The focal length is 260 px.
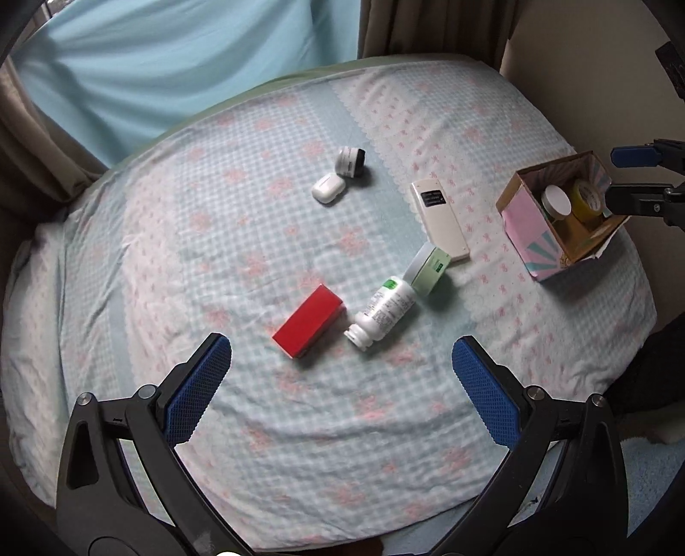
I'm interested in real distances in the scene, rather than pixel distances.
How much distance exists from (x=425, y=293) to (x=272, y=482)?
1.209 feet

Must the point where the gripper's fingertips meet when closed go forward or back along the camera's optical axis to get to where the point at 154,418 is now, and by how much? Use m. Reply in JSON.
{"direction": "back", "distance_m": 0.075}

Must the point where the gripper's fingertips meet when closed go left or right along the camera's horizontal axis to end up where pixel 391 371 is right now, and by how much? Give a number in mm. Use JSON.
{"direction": "right", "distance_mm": 68}

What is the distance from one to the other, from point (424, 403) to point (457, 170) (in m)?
0.418

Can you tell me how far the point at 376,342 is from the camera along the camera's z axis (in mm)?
360

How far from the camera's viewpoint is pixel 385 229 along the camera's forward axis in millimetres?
428

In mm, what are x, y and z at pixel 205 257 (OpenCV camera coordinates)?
(-246, -6, 426)

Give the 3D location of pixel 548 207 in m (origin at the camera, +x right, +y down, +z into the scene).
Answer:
(0.372, -0.098, 0.367)

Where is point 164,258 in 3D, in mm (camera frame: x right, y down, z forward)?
(-349, -4, 431)

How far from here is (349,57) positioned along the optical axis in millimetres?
749

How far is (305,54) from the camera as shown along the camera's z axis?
757mm

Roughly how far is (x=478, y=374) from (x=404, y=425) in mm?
292

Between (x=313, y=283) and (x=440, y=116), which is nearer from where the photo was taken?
(x=313, y=283)

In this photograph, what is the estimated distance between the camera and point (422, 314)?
1.221 ft

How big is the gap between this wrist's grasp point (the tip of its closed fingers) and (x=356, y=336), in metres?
0.216

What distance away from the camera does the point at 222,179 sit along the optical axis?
0.486 m

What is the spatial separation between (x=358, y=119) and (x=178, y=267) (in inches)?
18.85

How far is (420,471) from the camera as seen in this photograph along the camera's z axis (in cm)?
27.8

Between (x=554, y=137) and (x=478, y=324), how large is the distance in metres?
0.589

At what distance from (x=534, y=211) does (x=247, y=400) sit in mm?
523

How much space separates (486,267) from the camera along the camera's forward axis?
39.2 centimetres

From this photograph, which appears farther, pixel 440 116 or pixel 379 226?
pixel 440 116

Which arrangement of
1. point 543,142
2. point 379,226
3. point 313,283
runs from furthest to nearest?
point 543,142 → point 379,226 → point 313,283

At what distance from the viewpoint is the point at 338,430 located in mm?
311

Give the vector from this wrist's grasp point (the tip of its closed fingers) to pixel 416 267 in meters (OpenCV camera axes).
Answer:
(0.097, -0.026, 0.212)

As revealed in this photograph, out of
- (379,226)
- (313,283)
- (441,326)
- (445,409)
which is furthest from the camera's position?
(379,226)

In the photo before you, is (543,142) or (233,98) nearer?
(543,142)
